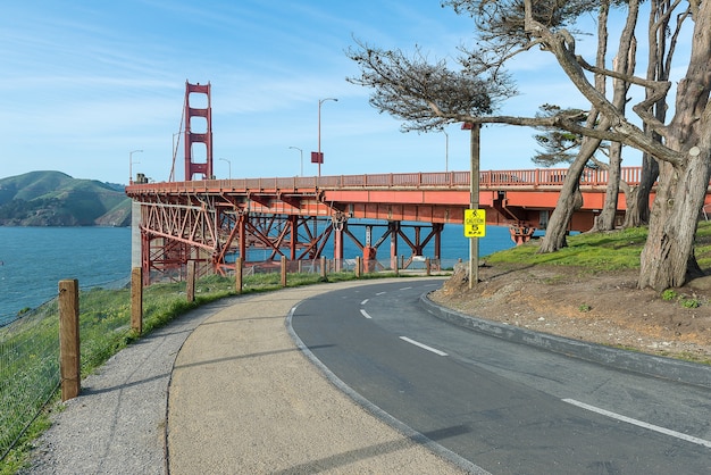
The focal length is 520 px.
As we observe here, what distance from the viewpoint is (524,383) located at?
6879 mm

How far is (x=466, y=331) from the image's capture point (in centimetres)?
1089

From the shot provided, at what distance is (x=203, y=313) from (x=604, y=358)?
9939 millimetres

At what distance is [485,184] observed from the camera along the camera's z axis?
84.7 ft

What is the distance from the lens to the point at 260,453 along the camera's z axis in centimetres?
471

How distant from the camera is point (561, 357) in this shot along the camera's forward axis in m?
8.34

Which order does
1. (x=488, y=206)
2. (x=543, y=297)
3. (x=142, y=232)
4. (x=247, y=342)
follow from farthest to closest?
1. (x=142, y=232)
2. (x=488, y=206)
3. (x=543, y=297)
4. (x=247, y=342)

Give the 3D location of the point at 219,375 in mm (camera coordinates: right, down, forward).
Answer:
(-1905, 1936, 7355)

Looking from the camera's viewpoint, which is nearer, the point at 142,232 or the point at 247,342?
the point at 247,342

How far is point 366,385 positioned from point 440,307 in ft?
22.0

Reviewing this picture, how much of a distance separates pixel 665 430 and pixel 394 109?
11.7 meters

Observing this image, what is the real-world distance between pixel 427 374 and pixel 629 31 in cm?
1959

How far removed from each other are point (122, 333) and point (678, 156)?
1111 centimetres

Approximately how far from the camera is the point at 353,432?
5.19m

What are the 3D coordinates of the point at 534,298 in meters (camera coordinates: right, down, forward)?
(4.00, 1.36, 11.71)

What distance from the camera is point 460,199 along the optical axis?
26.8 m

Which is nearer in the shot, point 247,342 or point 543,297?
point 247,342

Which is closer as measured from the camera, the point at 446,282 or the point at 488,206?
the point at 446,282

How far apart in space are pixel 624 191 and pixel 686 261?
52.6ft

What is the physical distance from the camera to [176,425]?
5.43 m

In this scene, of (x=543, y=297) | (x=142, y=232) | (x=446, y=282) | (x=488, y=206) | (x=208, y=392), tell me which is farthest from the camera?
(x=142, y=232)

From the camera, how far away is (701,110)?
1028 centimetres

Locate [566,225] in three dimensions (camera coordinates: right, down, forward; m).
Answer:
(7.44, -0.42, 18.50)
